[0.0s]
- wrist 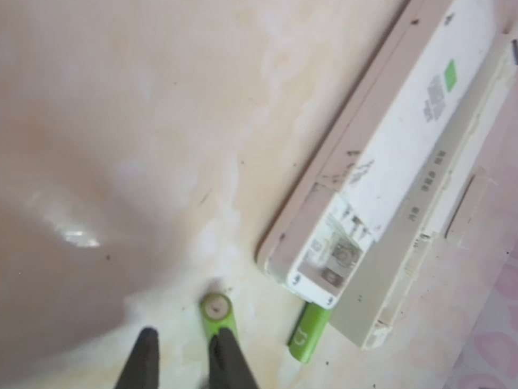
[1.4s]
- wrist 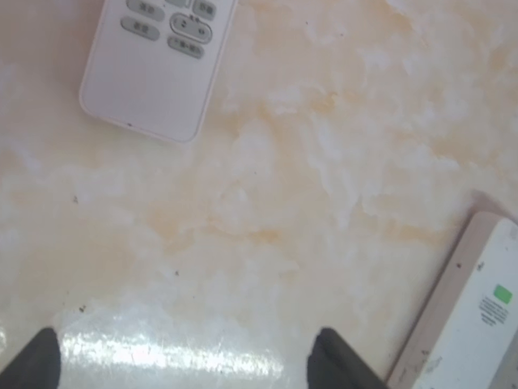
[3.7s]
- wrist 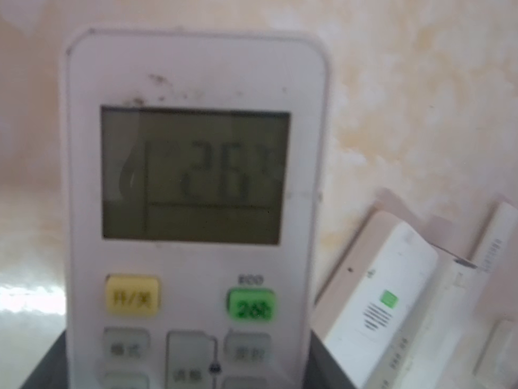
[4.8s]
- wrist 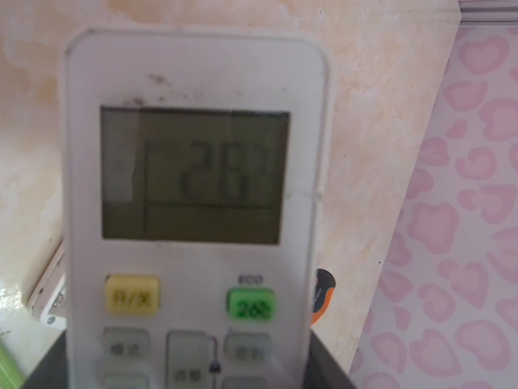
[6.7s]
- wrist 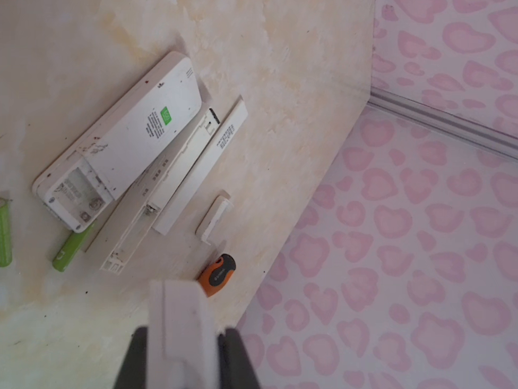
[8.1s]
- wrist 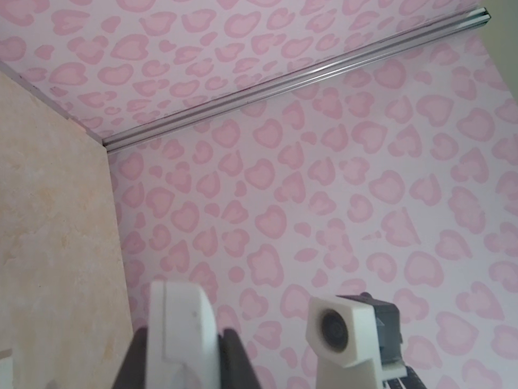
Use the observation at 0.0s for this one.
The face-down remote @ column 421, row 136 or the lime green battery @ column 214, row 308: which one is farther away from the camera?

face-down remote

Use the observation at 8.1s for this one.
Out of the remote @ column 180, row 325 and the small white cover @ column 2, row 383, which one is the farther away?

small white cover

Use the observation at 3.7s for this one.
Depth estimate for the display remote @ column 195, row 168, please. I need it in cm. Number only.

7

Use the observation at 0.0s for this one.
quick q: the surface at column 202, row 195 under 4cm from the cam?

no

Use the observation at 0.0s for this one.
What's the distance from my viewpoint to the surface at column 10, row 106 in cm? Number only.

6

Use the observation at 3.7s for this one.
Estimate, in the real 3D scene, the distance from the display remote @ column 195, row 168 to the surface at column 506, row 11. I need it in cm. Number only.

25

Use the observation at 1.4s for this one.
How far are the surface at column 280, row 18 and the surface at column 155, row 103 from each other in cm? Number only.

8

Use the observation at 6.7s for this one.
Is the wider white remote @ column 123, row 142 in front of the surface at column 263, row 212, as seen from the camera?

yes

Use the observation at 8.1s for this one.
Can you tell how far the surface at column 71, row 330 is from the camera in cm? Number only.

53

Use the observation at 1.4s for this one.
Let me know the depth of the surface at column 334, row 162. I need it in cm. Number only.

21

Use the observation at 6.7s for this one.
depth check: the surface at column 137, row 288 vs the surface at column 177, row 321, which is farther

surface at column 137, row 288

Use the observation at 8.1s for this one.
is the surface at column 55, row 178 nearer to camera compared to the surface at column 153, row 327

no

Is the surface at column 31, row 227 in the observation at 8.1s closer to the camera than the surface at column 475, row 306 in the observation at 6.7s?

yes

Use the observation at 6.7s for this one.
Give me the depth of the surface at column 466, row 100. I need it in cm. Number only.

78

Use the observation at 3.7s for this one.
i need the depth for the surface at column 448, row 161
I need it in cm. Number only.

25

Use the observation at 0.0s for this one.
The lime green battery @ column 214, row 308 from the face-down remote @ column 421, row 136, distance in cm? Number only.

10

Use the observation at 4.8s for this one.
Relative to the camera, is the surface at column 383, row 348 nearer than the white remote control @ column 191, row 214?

no

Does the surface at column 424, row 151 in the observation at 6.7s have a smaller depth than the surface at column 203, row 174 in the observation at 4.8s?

no

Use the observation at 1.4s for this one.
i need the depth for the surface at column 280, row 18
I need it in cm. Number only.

18

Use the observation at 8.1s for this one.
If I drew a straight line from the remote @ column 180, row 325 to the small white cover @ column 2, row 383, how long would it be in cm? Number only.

43

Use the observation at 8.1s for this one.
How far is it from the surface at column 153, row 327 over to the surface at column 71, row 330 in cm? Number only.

55

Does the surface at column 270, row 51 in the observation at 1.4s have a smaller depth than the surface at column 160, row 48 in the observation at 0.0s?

no

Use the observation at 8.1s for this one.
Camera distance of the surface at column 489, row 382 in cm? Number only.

82

